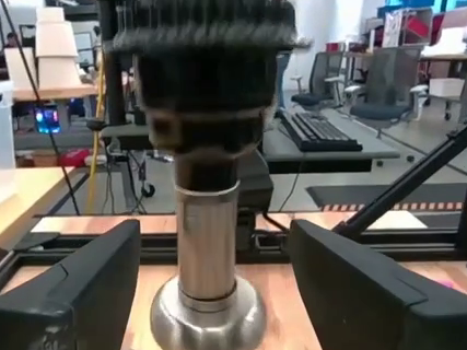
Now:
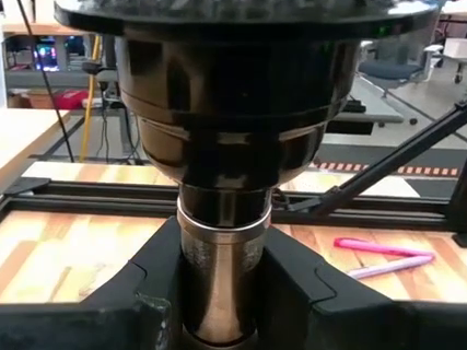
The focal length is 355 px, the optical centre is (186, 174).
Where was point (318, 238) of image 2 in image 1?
hidden
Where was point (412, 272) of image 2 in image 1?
hidden
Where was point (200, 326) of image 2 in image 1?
moved
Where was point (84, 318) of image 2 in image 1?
on the gripper
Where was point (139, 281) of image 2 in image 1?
on the gripper
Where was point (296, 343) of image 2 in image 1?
on the gripper
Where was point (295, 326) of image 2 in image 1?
on the gripper
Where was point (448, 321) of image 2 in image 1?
on the gripper
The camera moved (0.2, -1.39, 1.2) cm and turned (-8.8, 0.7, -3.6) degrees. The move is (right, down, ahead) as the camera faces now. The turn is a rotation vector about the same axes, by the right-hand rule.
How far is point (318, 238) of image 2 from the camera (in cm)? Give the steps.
Match in image 1: hidden, so can't triangulate
Depth by eye ≈ 48.4 cm
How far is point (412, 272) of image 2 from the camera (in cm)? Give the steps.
Match in image 1: hidden, so can't triangulate
Depth by eye ≈ 43.3 cm
